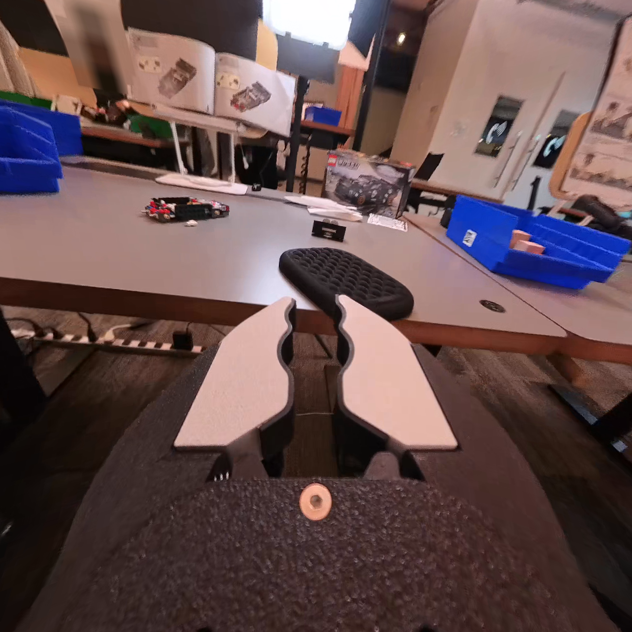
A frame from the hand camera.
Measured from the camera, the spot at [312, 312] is 28.5 cm away.
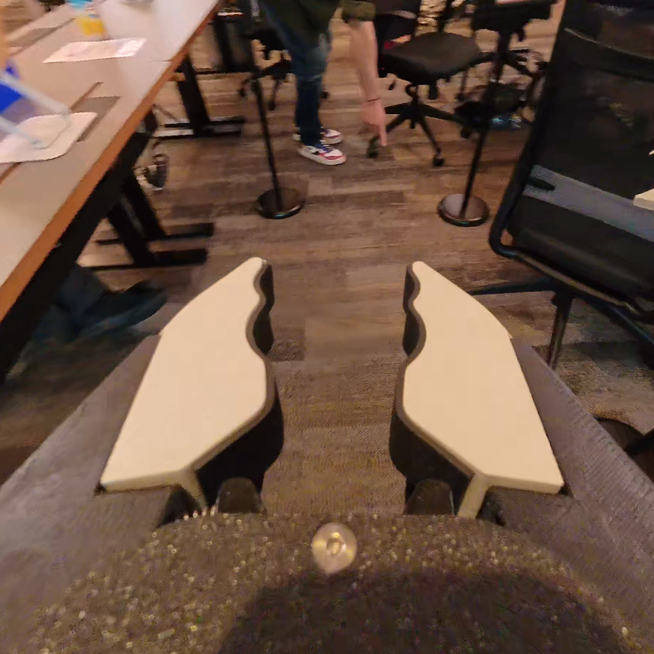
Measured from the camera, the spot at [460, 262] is 155.6 cm away.
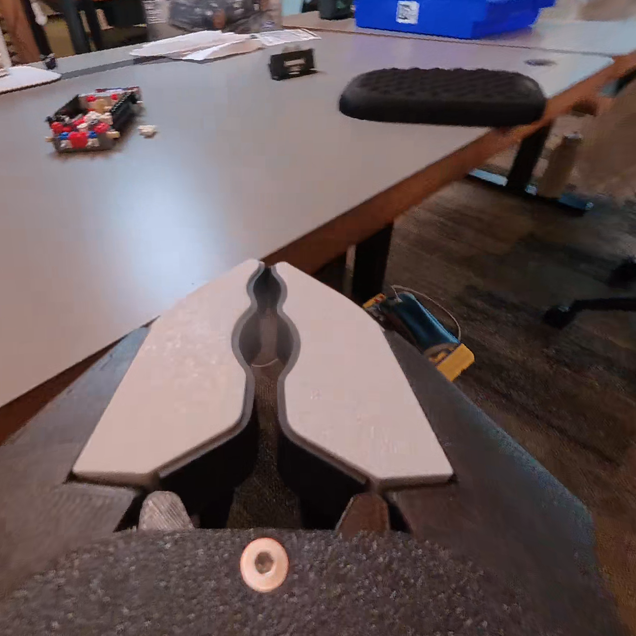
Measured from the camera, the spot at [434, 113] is 35.1 cm away.
